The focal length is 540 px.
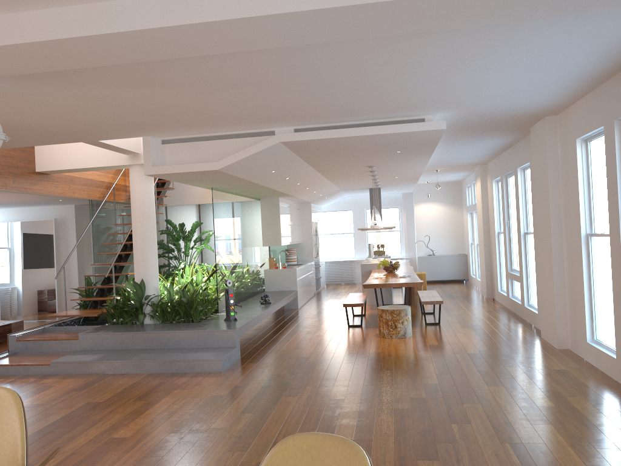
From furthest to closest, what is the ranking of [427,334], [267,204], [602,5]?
[267,204] > [427,334] > [602,5]

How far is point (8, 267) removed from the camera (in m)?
11.2

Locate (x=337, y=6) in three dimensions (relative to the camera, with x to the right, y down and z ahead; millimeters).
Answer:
(137, -1146, 2720)

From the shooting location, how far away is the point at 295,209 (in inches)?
498

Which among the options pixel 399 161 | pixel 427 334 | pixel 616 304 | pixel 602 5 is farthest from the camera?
pixel 399 161

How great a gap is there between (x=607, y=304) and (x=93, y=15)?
503cm

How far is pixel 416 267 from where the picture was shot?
50.3 ft

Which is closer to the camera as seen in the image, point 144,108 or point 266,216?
point 144,108

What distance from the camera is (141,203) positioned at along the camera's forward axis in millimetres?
7436

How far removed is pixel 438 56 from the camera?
12.6 ft

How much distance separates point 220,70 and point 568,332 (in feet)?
16.1

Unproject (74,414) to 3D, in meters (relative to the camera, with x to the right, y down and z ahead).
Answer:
(-2.10, 1.61, 4.77)

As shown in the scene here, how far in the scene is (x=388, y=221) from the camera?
621 inches

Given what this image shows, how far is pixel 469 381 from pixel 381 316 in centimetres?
238

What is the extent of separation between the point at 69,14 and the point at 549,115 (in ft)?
17.1

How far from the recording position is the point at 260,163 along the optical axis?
6.65 meters

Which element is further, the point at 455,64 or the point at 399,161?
the point at 399,161

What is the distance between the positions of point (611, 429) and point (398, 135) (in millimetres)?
3461

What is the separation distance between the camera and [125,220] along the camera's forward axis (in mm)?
10368

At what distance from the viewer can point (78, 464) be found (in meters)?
3.67

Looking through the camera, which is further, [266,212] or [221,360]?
[266,212]

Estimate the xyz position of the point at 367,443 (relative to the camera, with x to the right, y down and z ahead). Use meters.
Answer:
(0.40, 1.47, 3.77)

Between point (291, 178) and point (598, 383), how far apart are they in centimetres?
527
